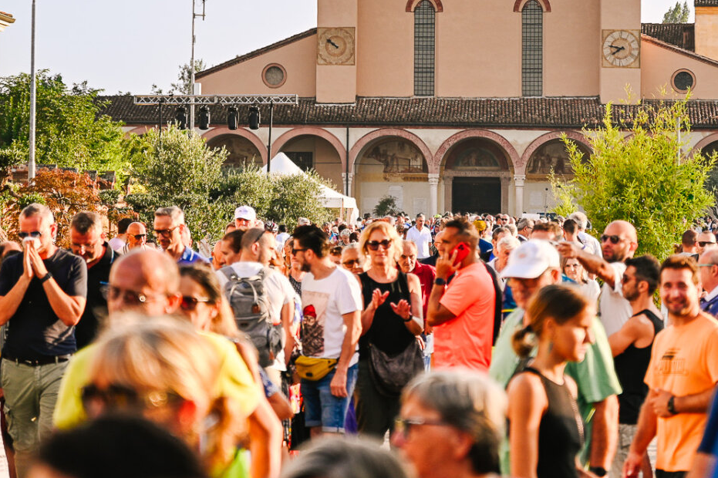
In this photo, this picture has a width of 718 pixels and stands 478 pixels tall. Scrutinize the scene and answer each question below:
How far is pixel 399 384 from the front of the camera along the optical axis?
791 cm

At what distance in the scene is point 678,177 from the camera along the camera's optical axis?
21.3 meters

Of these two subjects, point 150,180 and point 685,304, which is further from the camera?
point 150,180

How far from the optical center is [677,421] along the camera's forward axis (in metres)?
5.63

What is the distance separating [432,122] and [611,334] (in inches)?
1694

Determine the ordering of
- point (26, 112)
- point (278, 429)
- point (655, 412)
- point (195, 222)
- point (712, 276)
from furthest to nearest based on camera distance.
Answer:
point (26, 112) > point (195, 222) > point (712, 276) > point (655, 412) > point (278, 429)

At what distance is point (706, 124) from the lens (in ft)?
165

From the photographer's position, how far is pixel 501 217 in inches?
1059

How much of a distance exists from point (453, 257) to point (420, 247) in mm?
12452

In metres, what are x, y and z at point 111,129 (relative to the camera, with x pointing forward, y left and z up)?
(45.33, 8.17, 3.64)

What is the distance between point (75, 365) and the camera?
12.2 feet

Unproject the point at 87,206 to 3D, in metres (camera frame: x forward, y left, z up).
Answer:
(22.65, 4.45, 0.55)

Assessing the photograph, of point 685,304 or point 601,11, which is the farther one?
point 601,11

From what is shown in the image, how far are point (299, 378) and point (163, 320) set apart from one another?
497 centimetres

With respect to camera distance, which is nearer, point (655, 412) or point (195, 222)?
point (655, 412)

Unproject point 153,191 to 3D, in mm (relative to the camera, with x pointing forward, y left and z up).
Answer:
(27191, 4064, 944)

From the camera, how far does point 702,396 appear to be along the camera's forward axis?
5.50 meters

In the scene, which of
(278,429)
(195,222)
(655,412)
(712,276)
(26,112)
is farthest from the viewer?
(26,112)

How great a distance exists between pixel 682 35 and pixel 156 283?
59.8 meters

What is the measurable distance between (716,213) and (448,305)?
4365cm

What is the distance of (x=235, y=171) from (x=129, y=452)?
32744 mm

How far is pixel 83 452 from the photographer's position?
1.86 m

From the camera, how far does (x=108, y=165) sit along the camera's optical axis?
41.5 metres
